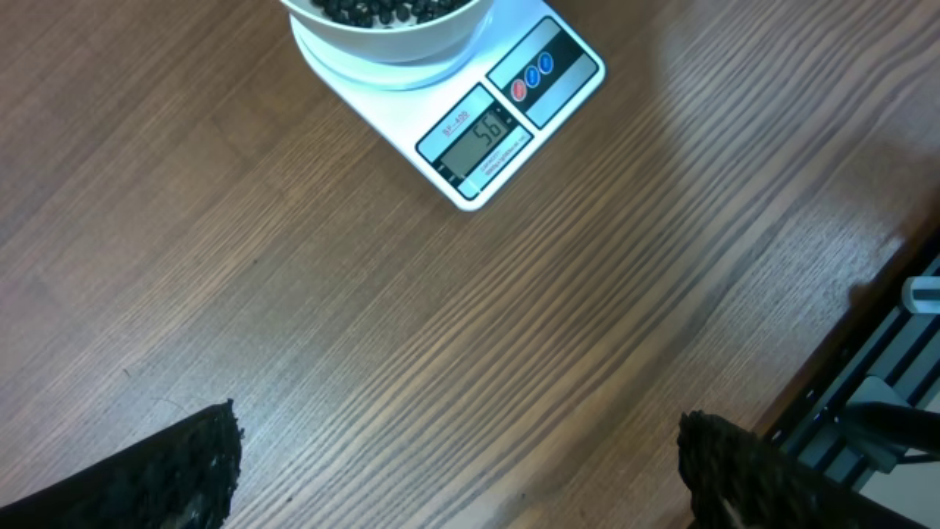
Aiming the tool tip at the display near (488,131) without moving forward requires 11 mm to the right and 11 mm up.
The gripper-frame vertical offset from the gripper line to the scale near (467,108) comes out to 25 mm up.
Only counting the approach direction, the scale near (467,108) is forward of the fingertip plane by 271 mm.
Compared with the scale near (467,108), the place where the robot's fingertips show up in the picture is lower.
